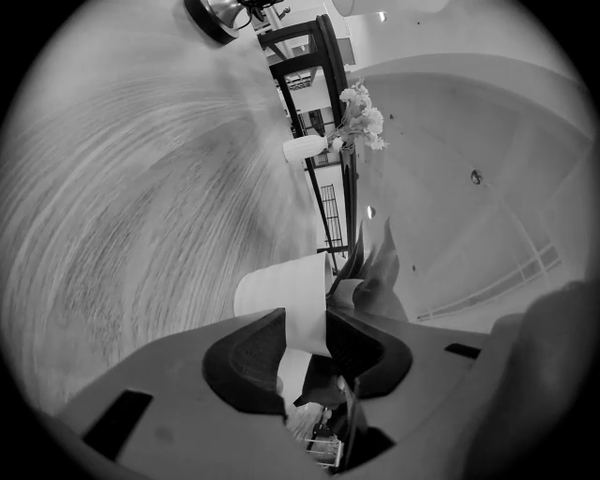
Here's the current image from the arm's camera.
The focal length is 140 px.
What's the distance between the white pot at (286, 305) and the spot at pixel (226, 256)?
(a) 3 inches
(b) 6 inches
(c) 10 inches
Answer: a
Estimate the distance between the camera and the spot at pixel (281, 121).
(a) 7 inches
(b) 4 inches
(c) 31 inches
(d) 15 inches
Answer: d
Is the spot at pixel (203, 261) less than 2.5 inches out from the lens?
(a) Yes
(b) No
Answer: b
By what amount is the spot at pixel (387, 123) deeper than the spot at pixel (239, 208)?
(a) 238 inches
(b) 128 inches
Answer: b
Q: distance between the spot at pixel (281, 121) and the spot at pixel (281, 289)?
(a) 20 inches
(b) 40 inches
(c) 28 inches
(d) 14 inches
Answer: a
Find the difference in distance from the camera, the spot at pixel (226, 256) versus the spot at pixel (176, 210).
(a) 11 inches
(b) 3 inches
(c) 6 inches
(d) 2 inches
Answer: d
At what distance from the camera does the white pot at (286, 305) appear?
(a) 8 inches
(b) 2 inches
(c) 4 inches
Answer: c
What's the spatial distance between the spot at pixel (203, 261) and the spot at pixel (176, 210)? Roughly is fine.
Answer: 2 inches
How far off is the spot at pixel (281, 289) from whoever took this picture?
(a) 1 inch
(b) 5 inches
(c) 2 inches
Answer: b
